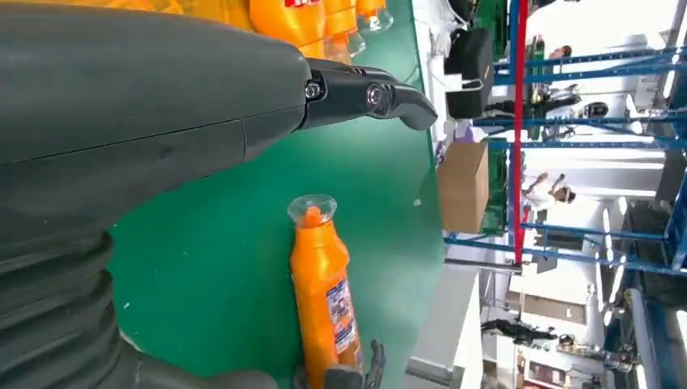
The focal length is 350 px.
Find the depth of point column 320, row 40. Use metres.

That's 0.358 metres.

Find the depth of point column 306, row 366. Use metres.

0.462 metres or so.

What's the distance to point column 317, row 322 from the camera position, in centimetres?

I'd say 42.4 centimetres.

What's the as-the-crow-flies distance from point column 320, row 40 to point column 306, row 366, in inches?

Best guess: 15.9 inches.

